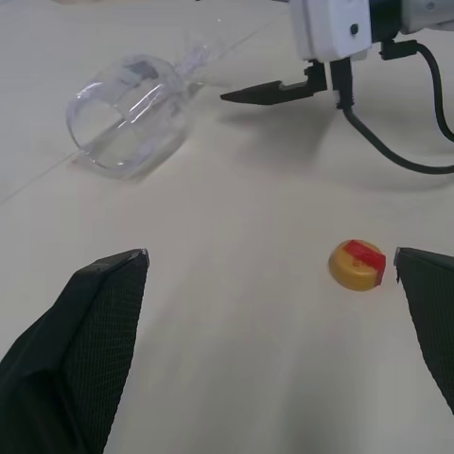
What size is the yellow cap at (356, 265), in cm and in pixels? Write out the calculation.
Real size ≈ 3.1 cm
Edge pixels: (329, 265), (384, 265)
Apparent size = 384 − 329 = 55 px
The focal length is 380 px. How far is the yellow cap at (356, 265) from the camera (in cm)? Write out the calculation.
Depth = focal length × real size ÷ apparent size = 380 × 3.1 ÷ 55 = 21.4 cm
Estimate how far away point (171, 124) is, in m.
0.336
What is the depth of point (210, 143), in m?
0.321
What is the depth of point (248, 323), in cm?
19.8
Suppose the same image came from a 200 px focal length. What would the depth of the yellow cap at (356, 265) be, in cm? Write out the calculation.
Depth = focal length × real size ÷ apparent size = 200 × 3.1 ÷ 55 = 11.3 cm
